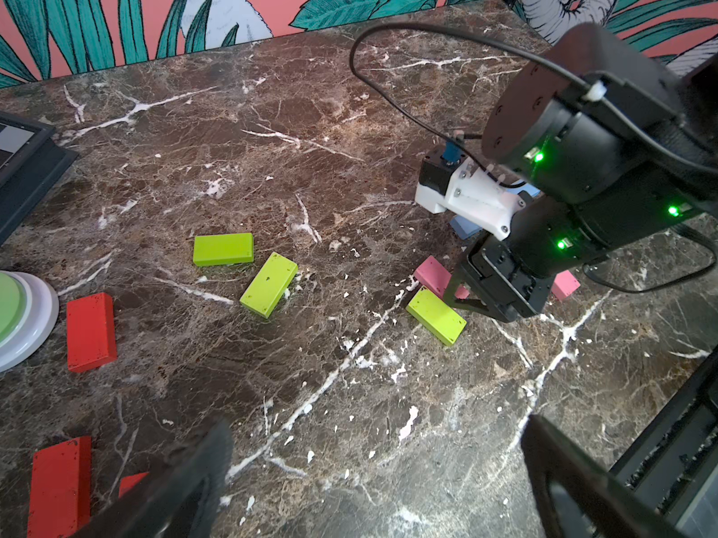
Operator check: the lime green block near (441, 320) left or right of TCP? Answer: right
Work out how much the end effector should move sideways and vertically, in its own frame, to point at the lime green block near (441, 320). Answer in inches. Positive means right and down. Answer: [2.8, 4.4]
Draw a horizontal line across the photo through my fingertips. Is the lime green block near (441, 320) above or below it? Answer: above
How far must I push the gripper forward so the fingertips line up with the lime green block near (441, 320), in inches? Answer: 7.8
